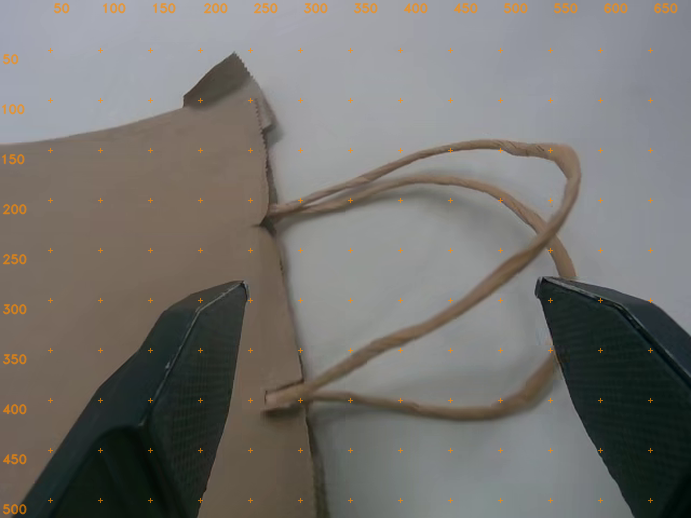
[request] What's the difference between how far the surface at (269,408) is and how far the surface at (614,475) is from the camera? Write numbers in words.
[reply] Forty-four millimetres
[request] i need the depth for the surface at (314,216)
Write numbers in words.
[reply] One hundred fifty-nine millimetres
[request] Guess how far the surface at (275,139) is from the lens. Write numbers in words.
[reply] One hundred ninety-one millimetres
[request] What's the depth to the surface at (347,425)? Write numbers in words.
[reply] One hundred sixteen millimetres
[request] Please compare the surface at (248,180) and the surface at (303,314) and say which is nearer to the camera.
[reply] The surface at (303,314)
